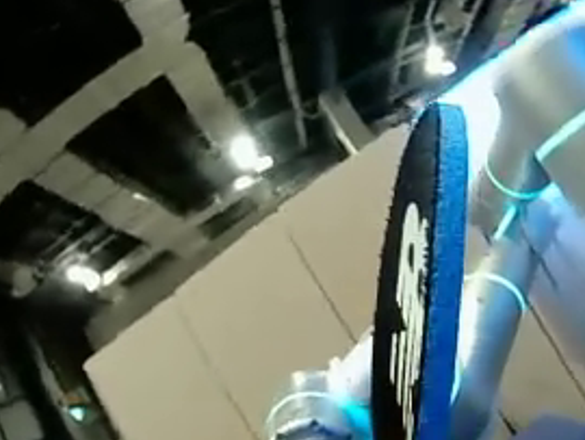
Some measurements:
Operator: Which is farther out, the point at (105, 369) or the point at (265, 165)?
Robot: the point at (265, 165)
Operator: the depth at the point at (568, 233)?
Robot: 2.03 meters
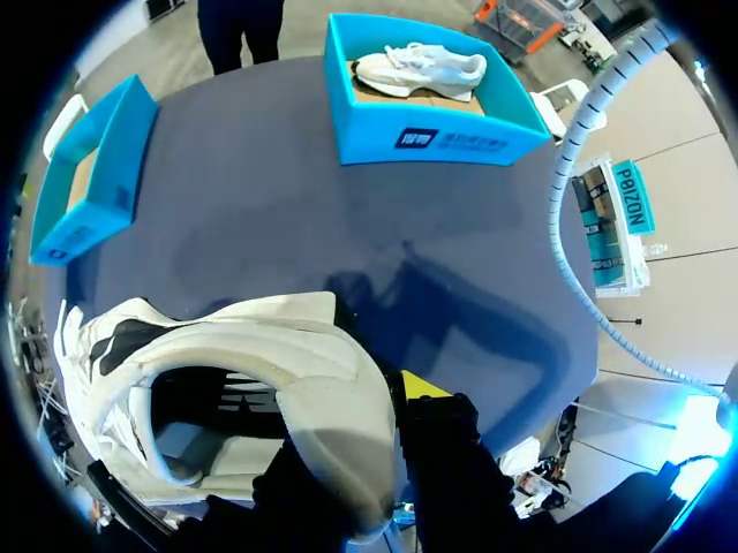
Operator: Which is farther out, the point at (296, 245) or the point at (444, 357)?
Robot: the point at (444, 357)
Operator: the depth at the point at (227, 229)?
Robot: 0.30 meters
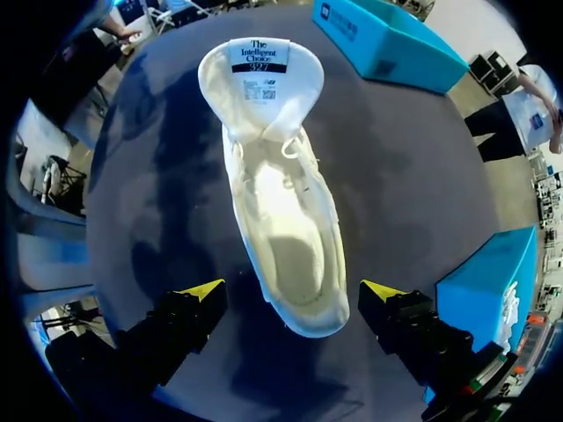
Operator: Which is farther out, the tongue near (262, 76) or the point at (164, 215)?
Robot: the point at (164, 215)
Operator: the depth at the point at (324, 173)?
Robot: 0.24 meters
